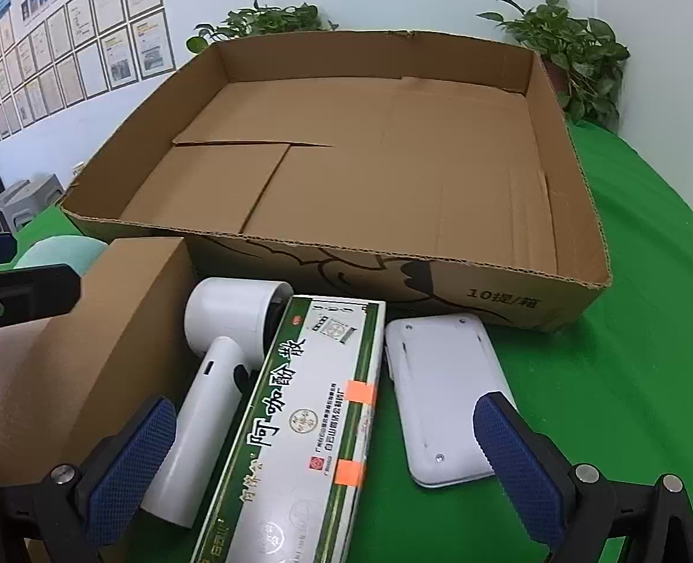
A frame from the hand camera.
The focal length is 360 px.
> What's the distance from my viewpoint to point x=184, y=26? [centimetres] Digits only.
122.9
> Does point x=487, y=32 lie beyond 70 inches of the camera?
No
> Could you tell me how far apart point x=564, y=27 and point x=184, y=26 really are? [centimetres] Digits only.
155.4
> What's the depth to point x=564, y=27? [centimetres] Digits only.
77.2
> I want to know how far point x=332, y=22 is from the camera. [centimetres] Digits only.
111.2
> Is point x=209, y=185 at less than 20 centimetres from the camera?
No
